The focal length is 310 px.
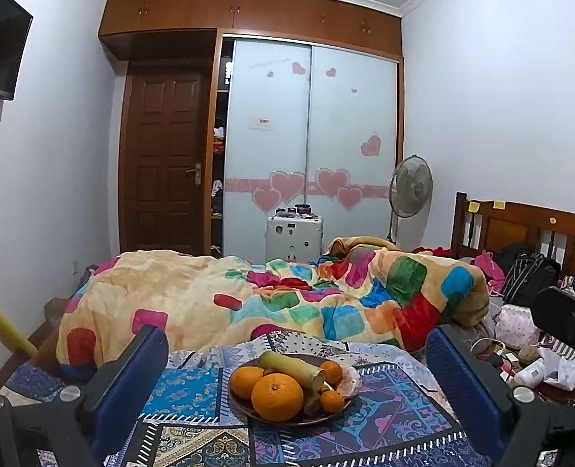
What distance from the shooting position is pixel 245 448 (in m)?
0.319

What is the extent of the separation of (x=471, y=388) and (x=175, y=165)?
9.566 feet

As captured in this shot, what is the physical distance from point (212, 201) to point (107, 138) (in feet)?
4.265

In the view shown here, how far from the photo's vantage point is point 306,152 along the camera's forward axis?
231.3 cm

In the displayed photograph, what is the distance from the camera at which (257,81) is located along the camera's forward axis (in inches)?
85.35

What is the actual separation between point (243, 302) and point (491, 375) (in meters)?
0.871

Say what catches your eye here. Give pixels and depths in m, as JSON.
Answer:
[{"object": "colourful quilt", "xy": [277, 297], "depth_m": 0.964}, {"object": "yellow-green banana", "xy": [292, 369], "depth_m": 0.396}, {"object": "wooden headboard", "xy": [566, 241], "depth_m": 0.976}]

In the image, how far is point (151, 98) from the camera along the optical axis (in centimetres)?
254.9

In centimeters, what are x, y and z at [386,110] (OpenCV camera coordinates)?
(81.1, -102.1, 236.0)

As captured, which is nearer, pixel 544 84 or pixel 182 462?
pixel 182 462

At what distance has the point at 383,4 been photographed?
213.2 centimetres

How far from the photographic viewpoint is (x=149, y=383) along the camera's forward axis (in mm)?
94

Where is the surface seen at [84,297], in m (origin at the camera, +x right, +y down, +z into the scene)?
(-0.590, 0.181, 0.754)

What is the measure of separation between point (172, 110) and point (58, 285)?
1.825 metres

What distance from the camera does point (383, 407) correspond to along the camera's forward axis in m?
0.399

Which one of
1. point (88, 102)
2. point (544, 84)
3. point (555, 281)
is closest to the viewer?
point (555, 281)

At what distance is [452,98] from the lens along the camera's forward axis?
174.6 centimetres

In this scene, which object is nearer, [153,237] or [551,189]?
[551,189]
